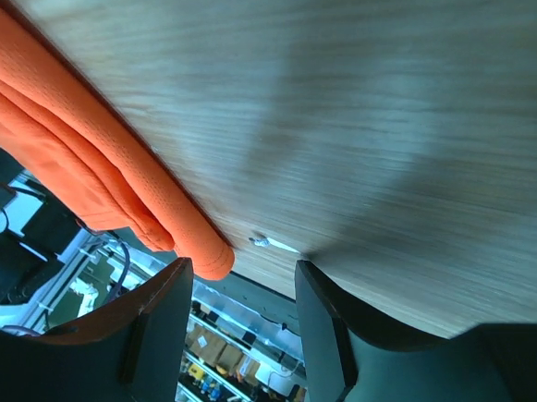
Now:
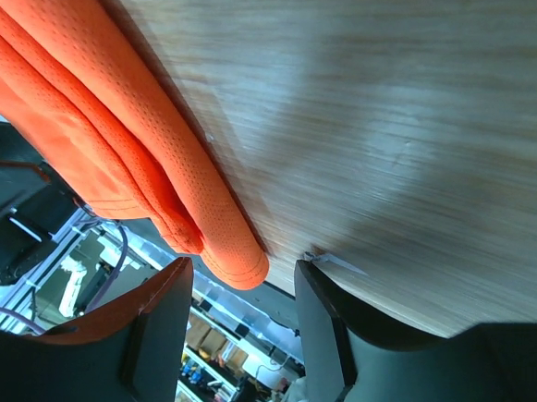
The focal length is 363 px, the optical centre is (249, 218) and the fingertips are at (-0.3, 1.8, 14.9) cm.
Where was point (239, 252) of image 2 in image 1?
[201, 245]
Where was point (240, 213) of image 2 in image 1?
[197, 211]
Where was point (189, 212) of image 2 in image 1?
[152, 212]
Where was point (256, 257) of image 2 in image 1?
[219, 249]
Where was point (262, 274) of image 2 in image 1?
[228, 264]
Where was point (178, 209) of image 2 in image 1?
[145, 211]
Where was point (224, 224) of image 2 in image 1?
[181, 220]
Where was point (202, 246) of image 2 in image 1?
[174, 243]
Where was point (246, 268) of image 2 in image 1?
[210, 259]
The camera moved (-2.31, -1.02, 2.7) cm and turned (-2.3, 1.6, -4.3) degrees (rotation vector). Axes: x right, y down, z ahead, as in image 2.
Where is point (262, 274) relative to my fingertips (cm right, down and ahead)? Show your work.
Same point in image 1: (228, 264)
Lens distortion: small
Corrected for the turn = (228, 264) rotated by (2.3, -1.6, 4.3) degrees = (215, 247)
Parallax in x = 215 − 262 = -47 px
Pixels from centre = 215 − 249 = -34 px
Depth = (focal length × move right − pixels from centre × move ahead) / parallax = (363 × (-2.31) − (-34) × 2.7) / (-47) = (-838.53 − (-91.8)) / (-47) = -746.73 / (-47) = 15.9 cm
Right of the camera = (x − centre x) × depth / focal length = (262 − 249) × 15.9 / 363 = 0.6 cm
Down from the camera = (y − centre y) × depth / focal length = (274 − 218) × 15.9 / 363 = 2.5 cm
Offset = (right, down, depth) − fingertips = (0.6, 2.5, 15.9) − (-0.3, 1.8, 14.9) = (0.9, 0.7, 1.0) cm
Would closing now pinch that exact spot? maybe
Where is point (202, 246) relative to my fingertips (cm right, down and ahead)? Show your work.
Same point in image 1: (174, 243)
Lens distortion: small
Corrected for the turn = (174, 243) rotated by (2.3, -1.6, 4.3) degrees = (162, 222)
Parallax in x = 162 − 202 = -40 px
Pixels from centre = 162 − 249 = -87 px
Depth = (focal length × move right − pixels from centre × move ahead) / parallax = (363 × (-2.31) − (-87) × 2.7) / (-40) = (-838.53 − (-234.9)) / (-40) = -603.63 / (-40) = 15.1 cm
Right of the camera = (x − centre x) × depth / focal length = (202 − 249) × 15.1 / 363 = -2.0 cm
Down from the camera = (y − centre y) × depth / focal length = (246 − 218) × 15.1 / 363 = 1.2 cm
Offset = (right, down, depth) − fingertips = (-2.0, 1.2, 15.1) − (-0.3, 1.8, 14.9) = (-1.7, -0.6, 0.2) cm
Would closing now pinch that exact spot? maybe
